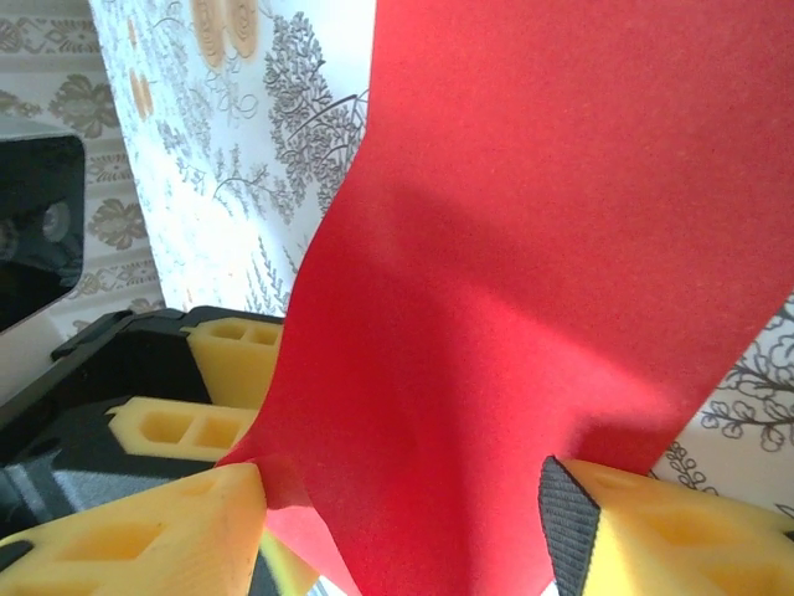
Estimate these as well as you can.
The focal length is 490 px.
**Based on this wrist cam shot, is the red paper sheet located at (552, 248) left of where the TCP is now? Yes or no?**
no

**To get my fingers lined up with the white floral-printed table cover located at (241, 93), which way and how far do I move sideways in millimeters?**
63 mm to the left or so.

**What's the approach distance from the fingertips to the red paper sheet in millimeters?**
It's 10 mm.

**By how much should the gripper move forward to bring its tips level with the white floral-printed table cover located at (241, 93) in millimeters?**
About 136 mm.

